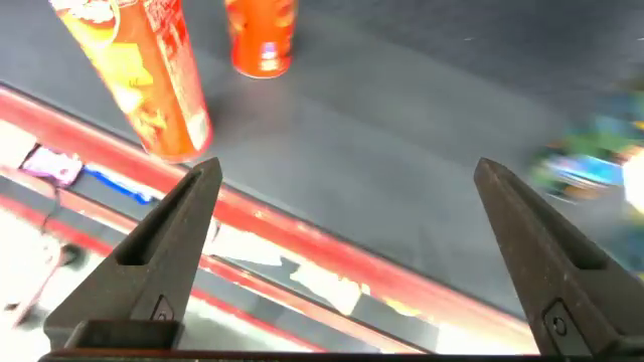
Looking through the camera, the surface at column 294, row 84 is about 399 millimeters away.
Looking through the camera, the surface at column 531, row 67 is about 425 millimeters away.
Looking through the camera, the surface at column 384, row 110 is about 407 millimeters away.
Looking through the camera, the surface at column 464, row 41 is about 429 millimeters away.
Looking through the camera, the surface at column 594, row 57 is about 391 millimeters away.
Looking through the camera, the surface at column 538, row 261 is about 89 millimeters away.
